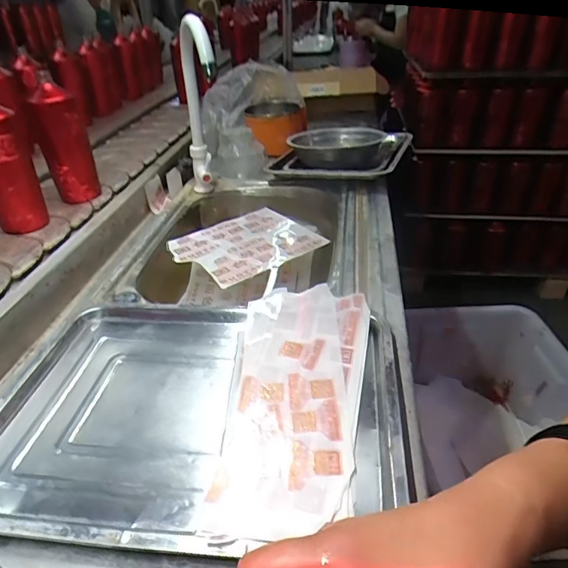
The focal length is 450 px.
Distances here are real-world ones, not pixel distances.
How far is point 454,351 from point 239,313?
3.183 feet

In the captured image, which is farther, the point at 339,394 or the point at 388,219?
the point at 388,219

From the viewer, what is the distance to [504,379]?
1.378 metres

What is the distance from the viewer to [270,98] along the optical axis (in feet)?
3.926

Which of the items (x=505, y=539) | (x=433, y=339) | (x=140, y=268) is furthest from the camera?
(x=433, y=339)

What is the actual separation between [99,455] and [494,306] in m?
1.169

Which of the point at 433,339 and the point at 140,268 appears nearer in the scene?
the point at 140,268

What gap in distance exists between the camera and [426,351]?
132.4 centimetres

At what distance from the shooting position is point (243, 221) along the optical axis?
2.749 feet

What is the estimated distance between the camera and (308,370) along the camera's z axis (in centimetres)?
47.4

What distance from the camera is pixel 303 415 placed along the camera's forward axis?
426mm

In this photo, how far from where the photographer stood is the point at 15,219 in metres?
0.740

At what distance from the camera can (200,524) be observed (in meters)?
0.331

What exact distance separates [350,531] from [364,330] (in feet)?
1.037

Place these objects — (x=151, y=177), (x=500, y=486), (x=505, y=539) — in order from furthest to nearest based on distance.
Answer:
1. (x=151, y=177)
2. (x=500, y=486)
3. (x=505, y=539)

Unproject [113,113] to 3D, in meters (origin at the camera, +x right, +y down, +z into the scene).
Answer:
(-0.565, -0.567, 1.499)

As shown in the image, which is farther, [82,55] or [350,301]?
[82,55]

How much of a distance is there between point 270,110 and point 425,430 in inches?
37.05

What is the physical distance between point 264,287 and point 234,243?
9.8 cm

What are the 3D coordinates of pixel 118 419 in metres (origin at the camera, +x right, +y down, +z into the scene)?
(-0.163, 0.133, 0.444)

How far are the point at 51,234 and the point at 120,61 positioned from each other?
1.030 m

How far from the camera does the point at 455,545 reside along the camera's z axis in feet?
0.640

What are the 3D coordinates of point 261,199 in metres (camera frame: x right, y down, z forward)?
(-0.050, -0.185, 0.991)
